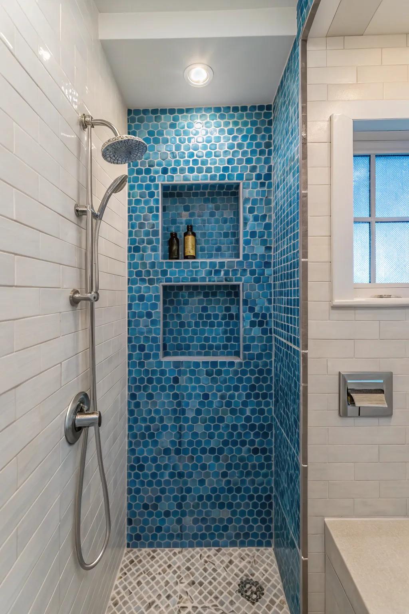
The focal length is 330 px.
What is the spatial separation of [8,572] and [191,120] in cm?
199

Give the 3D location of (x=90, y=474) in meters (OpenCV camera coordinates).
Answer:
(-0.43, 0.64, 1.26)

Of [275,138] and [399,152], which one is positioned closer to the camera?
[399,152]

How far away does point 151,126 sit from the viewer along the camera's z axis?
6.07 ft

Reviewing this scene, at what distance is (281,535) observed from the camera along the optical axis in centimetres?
162

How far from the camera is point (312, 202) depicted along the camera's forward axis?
1.28 metres

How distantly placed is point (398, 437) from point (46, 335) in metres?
1.31

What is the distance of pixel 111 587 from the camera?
4.98ft

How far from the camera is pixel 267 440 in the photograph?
1845mm

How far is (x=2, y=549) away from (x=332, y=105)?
1673 mm

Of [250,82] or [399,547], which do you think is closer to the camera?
[399,547]

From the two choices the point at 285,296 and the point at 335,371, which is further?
the point at 285,296

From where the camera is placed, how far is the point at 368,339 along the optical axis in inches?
50.4

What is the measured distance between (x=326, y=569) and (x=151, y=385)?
1117 mm

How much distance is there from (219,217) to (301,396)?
1.16 m

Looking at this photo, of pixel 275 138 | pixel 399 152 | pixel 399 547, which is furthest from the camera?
pixel 275 138

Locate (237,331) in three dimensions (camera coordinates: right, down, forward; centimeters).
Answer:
(20, 15, 195)

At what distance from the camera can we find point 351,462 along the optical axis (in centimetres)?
128

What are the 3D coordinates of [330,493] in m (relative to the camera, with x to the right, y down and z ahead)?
(0.49, 0.72, 1.28)

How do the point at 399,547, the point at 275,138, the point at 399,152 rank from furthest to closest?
the point at 275,138 > the point at 399,152 > the point at 399,547

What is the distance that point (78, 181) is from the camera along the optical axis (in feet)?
3.71

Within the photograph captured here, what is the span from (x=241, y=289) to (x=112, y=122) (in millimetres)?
1040

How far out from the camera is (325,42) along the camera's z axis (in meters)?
1.27
